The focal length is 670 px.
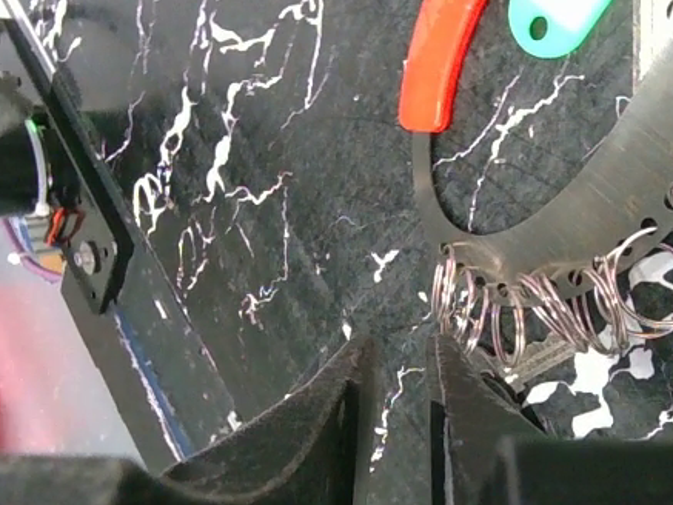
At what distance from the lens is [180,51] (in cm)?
30.1

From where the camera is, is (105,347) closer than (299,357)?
No

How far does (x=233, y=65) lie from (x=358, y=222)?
89mm

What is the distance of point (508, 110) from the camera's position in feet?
0.57

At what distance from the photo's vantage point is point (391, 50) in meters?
0.20

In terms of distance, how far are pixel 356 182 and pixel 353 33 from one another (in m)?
0.05

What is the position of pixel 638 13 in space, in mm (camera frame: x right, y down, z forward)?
(67, -53, 141)

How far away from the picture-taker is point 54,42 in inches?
16.14

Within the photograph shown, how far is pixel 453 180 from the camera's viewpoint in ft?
0.64

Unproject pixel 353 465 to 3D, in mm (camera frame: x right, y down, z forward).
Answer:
(3, 32, 100)

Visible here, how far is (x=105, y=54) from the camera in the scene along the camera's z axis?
360 millimetres

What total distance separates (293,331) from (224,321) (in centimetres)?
5.4

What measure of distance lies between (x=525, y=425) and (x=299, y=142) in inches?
6.87

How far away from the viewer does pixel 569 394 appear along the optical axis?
0.569 feet

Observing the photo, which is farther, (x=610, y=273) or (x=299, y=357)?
(x=299, y=357)

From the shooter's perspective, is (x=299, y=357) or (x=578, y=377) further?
(x=299, y=357)

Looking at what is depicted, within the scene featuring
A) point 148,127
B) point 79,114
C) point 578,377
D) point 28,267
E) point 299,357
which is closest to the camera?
point 578,377

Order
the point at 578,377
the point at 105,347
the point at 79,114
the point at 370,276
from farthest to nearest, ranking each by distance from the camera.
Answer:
1. the point at 105,347
2. the point at 79,114
3. the point at 370,276
4. the point at 578,377

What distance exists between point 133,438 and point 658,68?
14.76 inches

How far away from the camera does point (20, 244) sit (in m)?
0.52

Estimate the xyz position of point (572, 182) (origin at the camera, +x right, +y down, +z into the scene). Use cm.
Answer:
(5.8, -1.7, 15.8)

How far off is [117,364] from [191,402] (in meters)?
0.09

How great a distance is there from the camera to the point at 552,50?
0.16m
